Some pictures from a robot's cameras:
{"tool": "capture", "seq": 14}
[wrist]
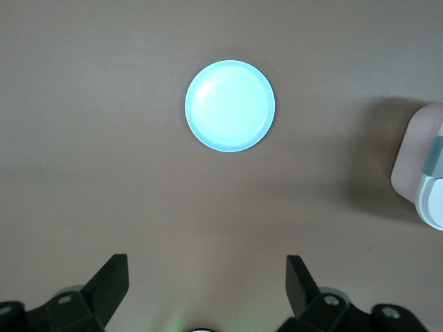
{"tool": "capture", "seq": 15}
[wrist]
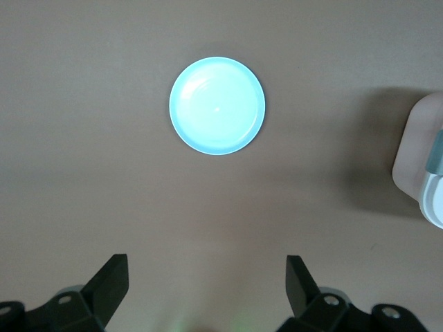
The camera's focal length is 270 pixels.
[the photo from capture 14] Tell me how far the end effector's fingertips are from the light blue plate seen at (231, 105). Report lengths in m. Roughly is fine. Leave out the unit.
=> 0.44
